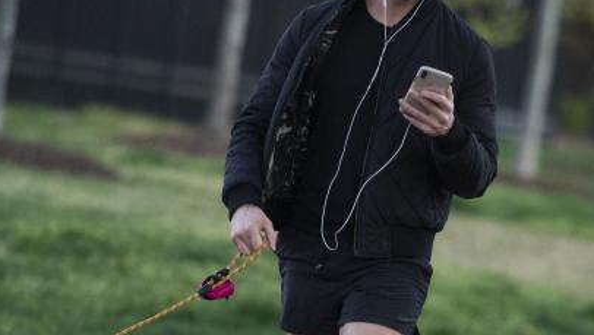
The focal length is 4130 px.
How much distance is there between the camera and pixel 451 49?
38.5 feet

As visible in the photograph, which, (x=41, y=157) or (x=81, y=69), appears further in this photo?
(x=81, y=69)

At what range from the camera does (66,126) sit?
48.5 meters

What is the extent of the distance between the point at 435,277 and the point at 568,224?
14.5 metres

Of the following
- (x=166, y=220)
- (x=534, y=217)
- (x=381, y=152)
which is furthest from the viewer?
(x=534, y=217)

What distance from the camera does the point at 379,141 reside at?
457 inches

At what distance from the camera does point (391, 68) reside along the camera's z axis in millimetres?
11703

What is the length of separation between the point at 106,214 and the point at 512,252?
9.00 metres

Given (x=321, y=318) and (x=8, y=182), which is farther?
(x=8, y=182)

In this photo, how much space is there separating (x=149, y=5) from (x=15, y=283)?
3220cm

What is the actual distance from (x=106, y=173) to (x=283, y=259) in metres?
25.5

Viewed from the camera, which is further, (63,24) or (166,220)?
(63,24)

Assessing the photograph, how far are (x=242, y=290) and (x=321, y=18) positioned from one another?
47.9 feet

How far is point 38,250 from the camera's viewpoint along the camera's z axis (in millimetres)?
25970

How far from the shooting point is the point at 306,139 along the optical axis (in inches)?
464

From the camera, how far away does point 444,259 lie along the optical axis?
35.3m

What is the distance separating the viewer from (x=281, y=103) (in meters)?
11.7

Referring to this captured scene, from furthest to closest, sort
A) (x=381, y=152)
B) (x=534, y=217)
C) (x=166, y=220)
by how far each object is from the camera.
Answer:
1. (x=534, y=217)
2. (x=166, y=220)
3. (x=381, y=152)

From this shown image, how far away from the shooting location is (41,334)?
2022cm

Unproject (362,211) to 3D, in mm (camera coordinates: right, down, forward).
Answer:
(182, 123, 11523)

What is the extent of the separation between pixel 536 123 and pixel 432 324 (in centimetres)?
3254

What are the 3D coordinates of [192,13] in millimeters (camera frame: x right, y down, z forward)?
(-1441, -2117, 56854)

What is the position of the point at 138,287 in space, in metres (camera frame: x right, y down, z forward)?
(-0.94, 0.71, 24.51)
